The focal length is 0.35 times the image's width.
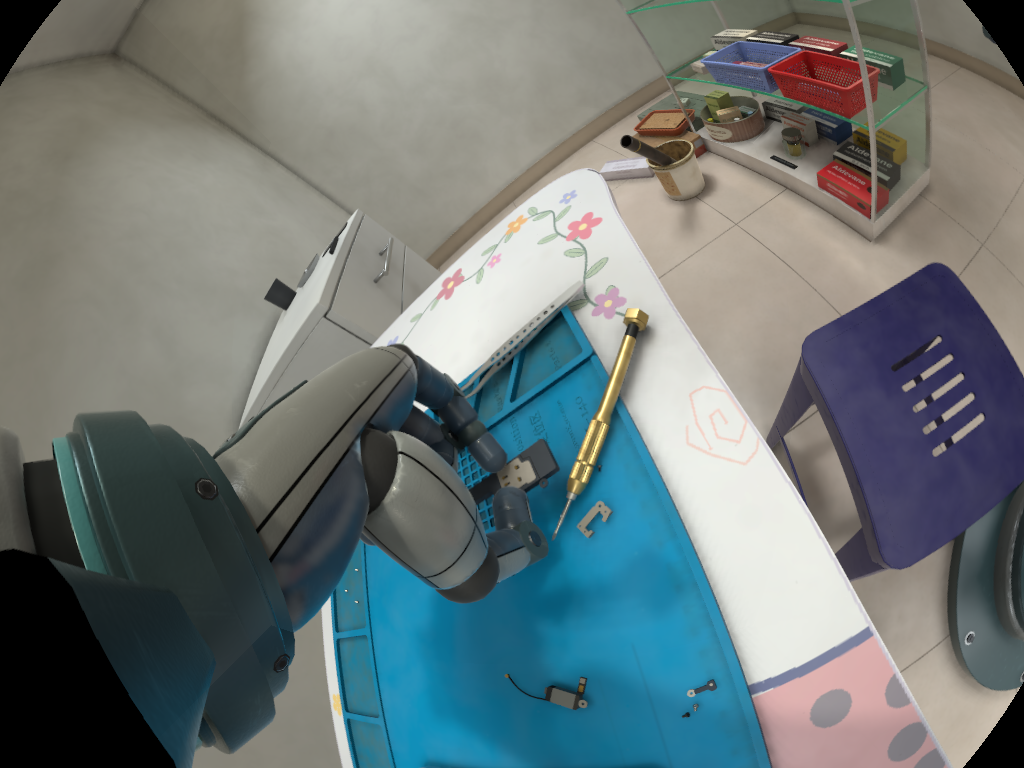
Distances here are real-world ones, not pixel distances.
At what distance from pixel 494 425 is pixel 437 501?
13.8 cm

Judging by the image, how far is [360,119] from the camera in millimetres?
1342

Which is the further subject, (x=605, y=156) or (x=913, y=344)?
(x=605, y=156)

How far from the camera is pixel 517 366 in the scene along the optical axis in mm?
227

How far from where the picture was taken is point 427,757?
0.423 feet

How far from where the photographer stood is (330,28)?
3.034 ft

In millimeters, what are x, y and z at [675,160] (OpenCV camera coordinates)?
(559, -764, 965)

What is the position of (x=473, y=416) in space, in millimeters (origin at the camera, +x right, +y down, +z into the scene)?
(-18, 15, 165)

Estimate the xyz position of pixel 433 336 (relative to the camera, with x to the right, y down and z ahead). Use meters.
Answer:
(-0.075, -0.045, 0.332)

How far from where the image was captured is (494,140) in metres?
1.600

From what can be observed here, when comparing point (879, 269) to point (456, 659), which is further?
point (879, 269)

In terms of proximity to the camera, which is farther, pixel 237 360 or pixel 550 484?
pixel 237 360

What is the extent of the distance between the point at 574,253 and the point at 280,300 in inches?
34.57

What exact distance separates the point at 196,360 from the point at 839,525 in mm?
1435

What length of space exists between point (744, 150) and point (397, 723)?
1.541 m

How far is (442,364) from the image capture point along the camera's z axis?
11.77 inches

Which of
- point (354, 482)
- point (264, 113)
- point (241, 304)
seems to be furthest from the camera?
point (264, 113)

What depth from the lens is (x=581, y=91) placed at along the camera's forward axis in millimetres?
1452

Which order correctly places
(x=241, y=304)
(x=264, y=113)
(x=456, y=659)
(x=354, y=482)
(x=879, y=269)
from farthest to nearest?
(x=264, y=113) → (x=241, y=304) → (x=879, y=269) → (x=456, y=659) → (x=354, y=482)

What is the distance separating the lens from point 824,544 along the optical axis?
3.39 inches

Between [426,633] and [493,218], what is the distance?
208.6 cm

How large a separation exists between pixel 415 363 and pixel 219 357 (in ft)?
2.917

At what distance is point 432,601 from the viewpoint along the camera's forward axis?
18.8cm
